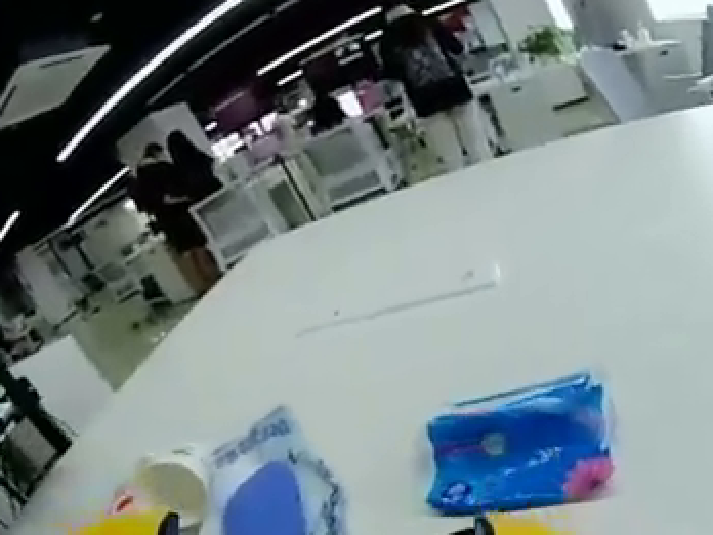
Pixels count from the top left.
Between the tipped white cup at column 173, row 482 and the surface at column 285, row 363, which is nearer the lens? the tipped white cup at column 173, row 482
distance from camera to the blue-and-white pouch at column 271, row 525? ~12 in
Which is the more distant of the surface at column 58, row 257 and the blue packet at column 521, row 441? the surface at column 58, row 257
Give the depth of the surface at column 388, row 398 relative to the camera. ~16 in
